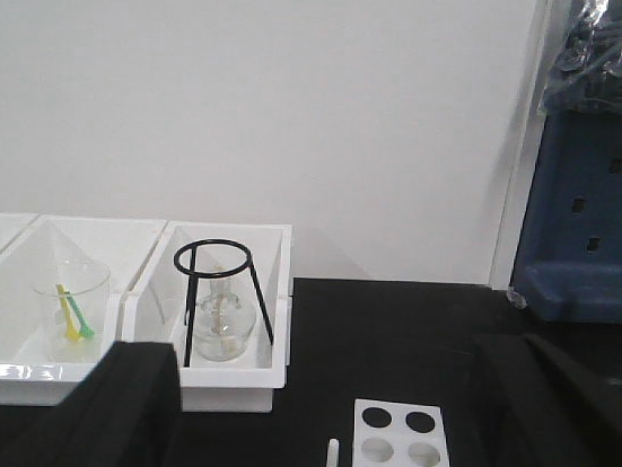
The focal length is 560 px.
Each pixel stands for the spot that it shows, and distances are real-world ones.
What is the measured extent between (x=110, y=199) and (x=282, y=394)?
36.5 cm

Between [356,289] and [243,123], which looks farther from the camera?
[356,289]

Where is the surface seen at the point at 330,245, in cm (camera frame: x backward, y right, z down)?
(-79.0, 2.7, 1.7)

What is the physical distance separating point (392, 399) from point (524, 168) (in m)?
0.35

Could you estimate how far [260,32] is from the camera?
0.67m

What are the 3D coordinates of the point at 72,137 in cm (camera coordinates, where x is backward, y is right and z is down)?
(-72.6, -30.4, -12.4)

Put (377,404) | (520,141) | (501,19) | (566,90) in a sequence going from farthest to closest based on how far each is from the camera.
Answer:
(520,141) > (501,19) > (566,90) > (377,404)

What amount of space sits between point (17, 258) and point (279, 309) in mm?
311

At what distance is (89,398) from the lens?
0.09 meters

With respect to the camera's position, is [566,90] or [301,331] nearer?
[566,90]

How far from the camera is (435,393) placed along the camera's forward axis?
60.4 cm

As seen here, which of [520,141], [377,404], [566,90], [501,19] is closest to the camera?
[377,404]

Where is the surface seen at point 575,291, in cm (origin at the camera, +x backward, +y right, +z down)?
(-70.8, 33.7, 7.4)

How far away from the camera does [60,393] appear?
55.4 cm

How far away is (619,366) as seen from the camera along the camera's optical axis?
650 mm

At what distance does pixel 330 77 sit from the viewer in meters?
0.69

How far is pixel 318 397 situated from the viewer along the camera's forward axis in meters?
0.59

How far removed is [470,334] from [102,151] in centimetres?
52.5

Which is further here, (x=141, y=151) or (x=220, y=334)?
(x=141, y=151)

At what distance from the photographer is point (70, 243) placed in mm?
712

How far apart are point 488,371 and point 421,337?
1.996ft

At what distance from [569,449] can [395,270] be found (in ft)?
2.40

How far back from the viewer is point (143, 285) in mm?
566
